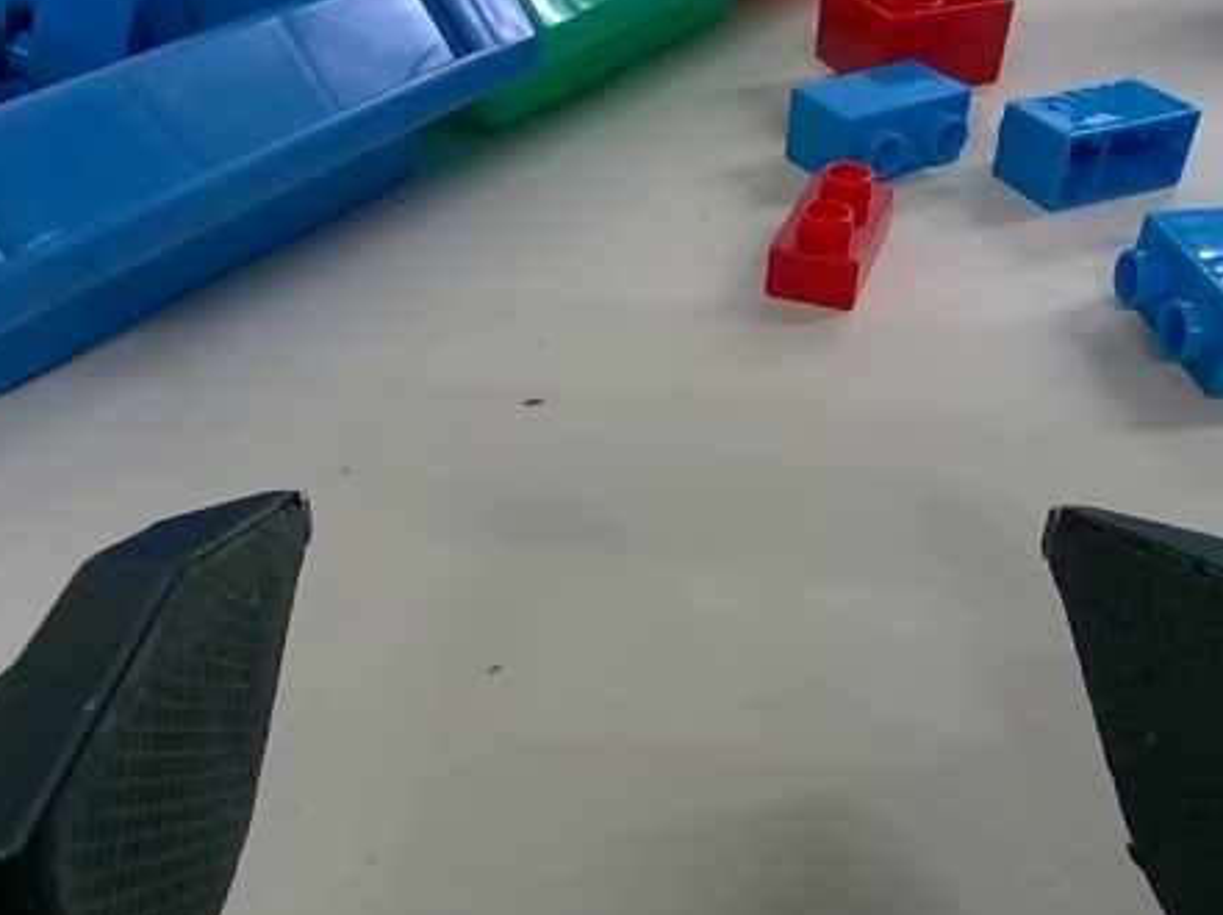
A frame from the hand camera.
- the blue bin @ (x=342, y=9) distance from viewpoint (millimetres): 185
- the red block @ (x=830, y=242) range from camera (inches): 7.4
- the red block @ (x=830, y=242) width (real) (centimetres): 1.6
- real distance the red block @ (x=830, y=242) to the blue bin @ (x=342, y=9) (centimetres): 9.2
